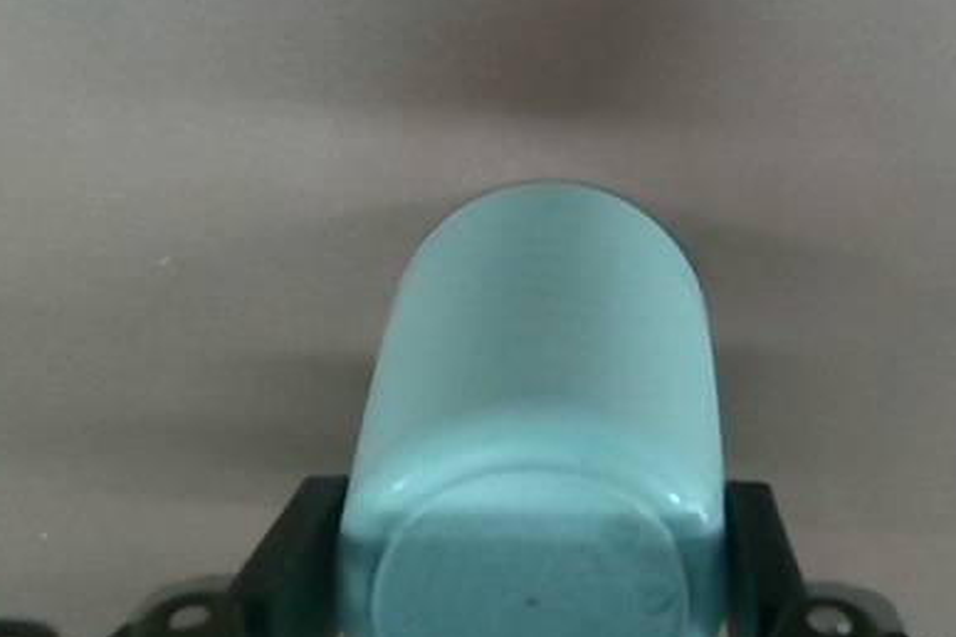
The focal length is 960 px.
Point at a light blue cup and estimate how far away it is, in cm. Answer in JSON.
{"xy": [532, 586], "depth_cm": 13.1}
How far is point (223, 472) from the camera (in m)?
0.211
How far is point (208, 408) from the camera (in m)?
0.207
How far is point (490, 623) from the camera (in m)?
0.132
